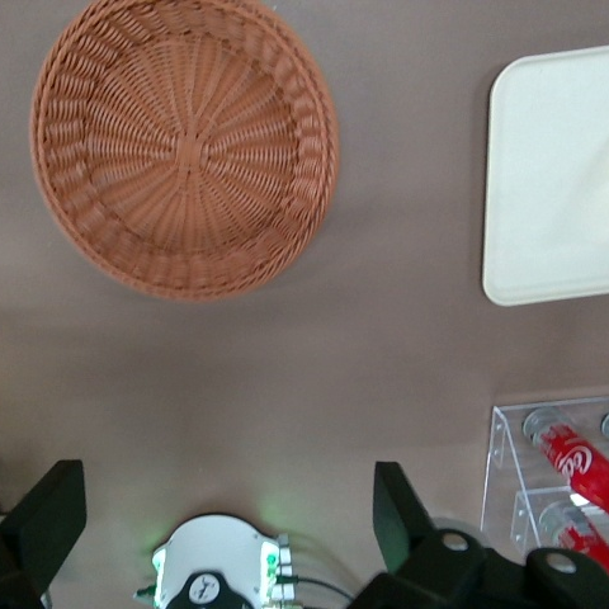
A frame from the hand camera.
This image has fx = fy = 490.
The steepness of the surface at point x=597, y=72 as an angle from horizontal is 0 degrees.
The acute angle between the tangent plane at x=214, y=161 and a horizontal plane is 2 degrees.
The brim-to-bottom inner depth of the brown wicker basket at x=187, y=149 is 46 mm.
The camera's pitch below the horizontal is 68 degrees.
